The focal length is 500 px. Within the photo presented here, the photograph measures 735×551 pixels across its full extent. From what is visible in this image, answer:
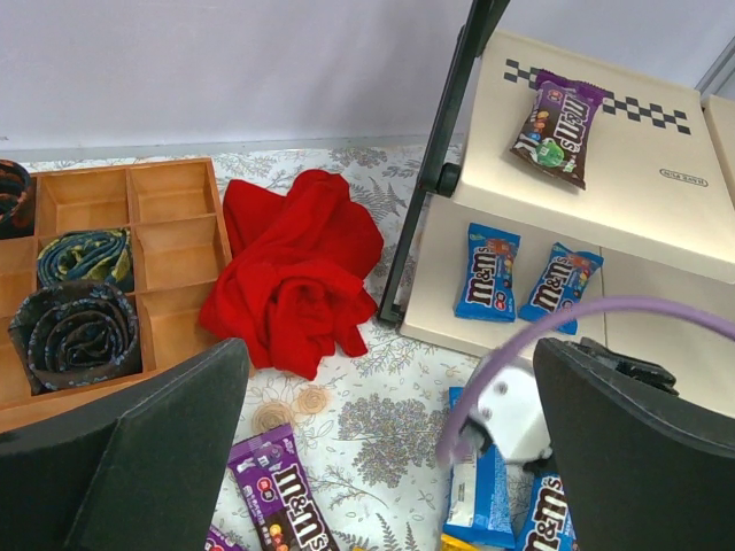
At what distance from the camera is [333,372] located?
503mm

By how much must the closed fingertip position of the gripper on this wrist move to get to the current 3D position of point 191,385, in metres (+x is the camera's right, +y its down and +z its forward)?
(-0.046, 0.003, -0.040)

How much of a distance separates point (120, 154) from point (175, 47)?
6.47 inches

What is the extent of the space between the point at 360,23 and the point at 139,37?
24.5 centimetres

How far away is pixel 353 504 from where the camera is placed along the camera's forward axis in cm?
43.3

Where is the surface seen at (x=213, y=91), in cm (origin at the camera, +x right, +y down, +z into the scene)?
(-18.8, -22.6, 62.0)

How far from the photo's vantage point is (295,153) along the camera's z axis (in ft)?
2.240

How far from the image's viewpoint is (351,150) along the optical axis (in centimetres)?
70.2

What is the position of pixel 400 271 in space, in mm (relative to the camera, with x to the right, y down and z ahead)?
(35, -4, 519)

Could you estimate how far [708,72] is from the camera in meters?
0.789

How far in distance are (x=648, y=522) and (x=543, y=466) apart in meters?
0.263

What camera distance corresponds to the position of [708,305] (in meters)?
0.591

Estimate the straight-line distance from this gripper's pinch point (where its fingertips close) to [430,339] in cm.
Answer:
38.2

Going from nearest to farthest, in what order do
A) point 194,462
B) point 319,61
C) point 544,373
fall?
1. point 194,462
2. point 544,373
3. point 319,61

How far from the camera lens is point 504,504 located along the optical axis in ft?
1.428

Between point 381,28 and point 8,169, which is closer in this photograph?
point 8,169

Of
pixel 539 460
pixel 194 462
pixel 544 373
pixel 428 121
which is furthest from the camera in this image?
pixel 428 121

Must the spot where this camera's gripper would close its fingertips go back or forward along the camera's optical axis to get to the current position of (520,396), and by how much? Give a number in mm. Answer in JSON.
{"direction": "forward", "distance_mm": 129}

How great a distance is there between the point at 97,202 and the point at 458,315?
16.74 inches

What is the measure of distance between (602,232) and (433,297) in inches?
8.62

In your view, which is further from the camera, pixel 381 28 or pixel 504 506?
pixel 381 28

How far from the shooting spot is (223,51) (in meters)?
0.583

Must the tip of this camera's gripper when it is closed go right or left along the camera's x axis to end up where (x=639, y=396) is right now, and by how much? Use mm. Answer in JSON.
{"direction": "right", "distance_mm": 44}

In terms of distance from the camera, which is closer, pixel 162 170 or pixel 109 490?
pixel 109 490

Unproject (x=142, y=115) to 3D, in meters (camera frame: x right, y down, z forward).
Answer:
(-0.276, -0.198, 0.627)

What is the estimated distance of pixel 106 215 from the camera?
57.4cm

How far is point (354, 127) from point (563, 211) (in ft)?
1.405
